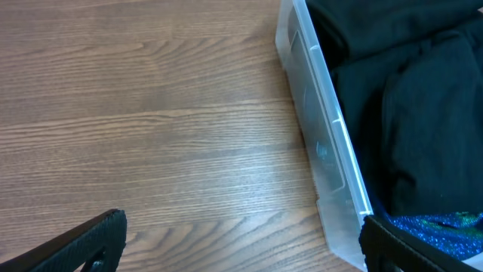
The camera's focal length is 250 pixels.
From the hand camera, give the black cloth seen at [401, 45]'s vertical offset from the gripper centerline. No need to be exact.
0.04 m up
How far is the black cloth seen at [401, 45] beyond where the jaws currently end, along the gripper axis? No need to be exact.
around 0.21 m
Which way should the end effector shift to line up with the black cloth seen at [401, 45], left or right?
right
